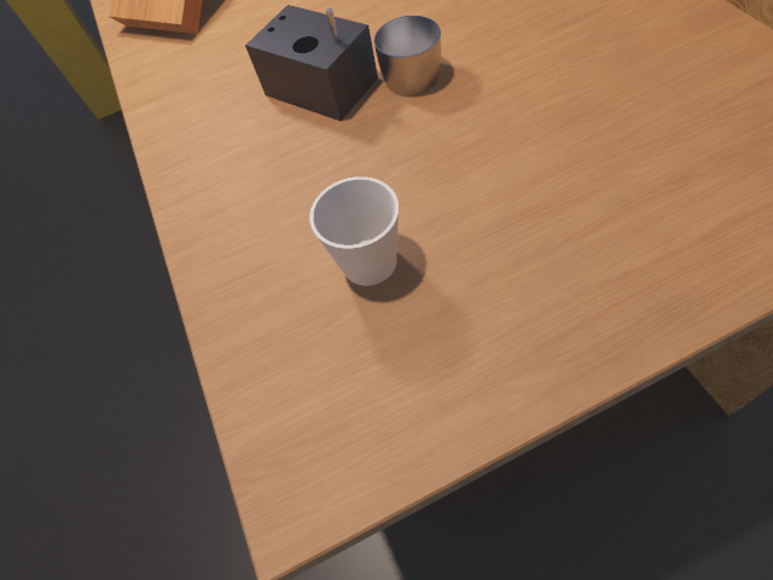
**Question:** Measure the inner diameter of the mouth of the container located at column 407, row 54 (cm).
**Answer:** 7.2

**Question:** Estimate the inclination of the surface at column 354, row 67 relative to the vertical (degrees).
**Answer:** 0

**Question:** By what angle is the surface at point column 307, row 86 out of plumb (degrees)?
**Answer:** 0

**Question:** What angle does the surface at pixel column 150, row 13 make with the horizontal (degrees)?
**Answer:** 36

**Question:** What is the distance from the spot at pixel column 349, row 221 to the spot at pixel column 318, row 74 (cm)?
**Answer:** 18.8

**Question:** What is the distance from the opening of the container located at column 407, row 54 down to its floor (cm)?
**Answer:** 4.8

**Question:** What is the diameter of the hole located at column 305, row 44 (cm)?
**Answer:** 3.0

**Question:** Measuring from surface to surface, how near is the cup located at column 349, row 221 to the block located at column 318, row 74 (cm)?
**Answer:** 16.6

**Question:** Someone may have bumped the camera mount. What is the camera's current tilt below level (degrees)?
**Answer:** 58

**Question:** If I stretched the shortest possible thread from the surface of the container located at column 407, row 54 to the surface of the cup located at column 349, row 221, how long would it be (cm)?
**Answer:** 19.3

